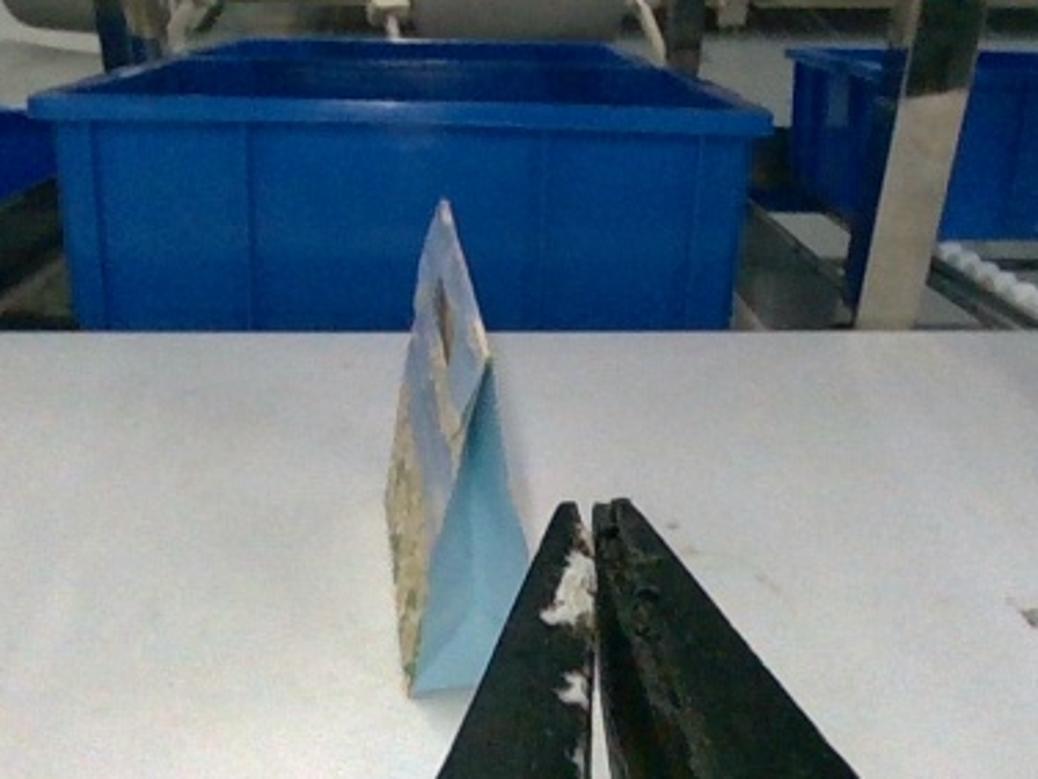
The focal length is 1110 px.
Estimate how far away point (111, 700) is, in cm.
41.7
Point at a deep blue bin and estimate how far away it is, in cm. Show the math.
Pixel: (240, 194)
Endpoints: (61, 191), (744, 191)
Span in the image = 744 - 61 = 683 px
Actual span: about 43.4 cm
Distance = focal length * actual span / span in the image = 1110 * 43.4 / 683 = 70.5 cm
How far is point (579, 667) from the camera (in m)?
0.076
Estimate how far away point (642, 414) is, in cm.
59.5
